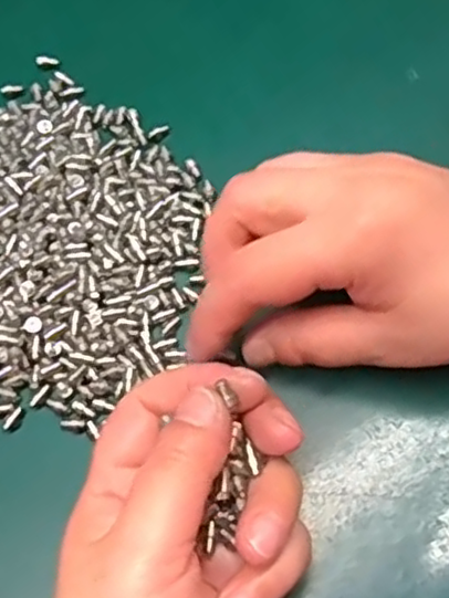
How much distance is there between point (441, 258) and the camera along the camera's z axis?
0.229m

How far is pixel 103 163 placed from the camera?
32.1 cm

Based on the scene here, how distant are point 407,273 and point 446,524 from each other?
0.092 meters

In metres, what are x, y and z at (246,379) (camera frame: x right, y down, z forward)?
(0.007, 0.024, 0.223)

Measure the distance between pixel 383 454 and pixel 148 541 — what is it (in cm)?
10.7

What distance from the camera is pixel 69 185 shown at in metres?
0.314

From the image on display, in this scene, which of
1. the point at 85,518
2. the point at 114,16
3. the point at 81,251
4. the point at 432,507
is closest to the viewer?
the point at 85,518

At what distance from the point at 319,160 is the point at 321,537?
132mm

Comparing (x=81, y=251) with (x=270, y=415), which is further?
(x=81, y=251)

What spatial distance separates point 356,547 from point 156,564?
91 millimetres

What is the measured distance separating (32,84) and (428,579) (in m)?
0.270

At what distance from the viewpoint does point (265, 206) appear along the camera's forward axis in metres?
0.251

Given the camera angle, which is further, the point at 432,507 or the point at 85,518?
the point at 432,507

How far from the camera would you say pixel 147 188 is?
31.8 cm

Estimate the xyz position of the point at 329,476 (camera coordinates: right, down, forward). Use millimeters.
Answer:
(38, 64, 268)

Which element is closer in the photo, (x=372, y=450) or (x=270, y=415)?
(x=270, y=415)

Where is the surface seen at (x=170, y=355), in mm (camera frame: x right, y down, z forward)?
(-21, 22, 286)

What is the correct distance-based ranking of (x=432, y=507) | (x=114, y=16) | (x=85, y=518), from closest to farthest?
1. (x=85, y=518)
2. (x=432, y=507)
3. (x=114, y=16)

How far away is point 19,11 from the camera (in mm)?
370

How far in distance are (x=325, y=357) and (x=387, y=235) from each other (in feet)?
0.176

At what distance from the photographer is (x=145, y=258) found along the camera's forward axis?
30.0 centimetres

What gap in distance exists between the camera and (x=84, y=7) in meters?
0.372

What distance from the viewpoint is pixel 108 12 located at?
1.217 feet
